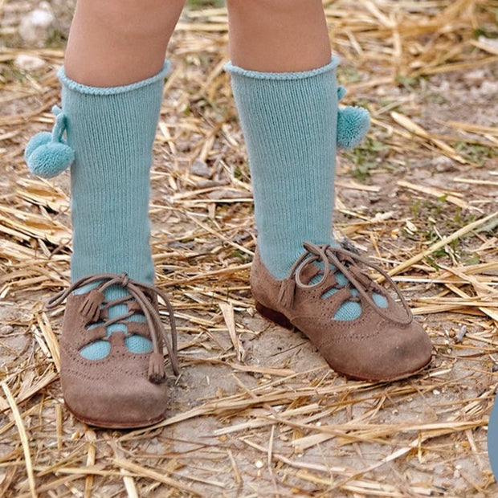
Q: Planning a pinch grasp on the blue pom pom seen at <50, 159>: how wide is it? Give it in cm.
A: Roughly 3.2 cm.
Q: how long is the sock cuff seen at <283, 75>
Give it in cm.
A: Roughly 7.6 cm.
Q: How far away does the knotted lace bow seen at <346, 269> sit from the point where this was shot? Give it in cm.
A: Roughly 96.2 cm.
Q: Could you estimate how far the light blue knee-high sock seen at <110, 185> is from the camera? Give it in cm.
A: Roughly 91.7 cm.
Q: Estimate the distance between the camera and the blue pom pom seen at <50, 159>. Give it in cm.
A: Roughly 90.1 cm.
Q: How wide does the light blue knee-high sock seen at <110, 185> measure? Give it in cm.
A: Roughly 7.7 cm.
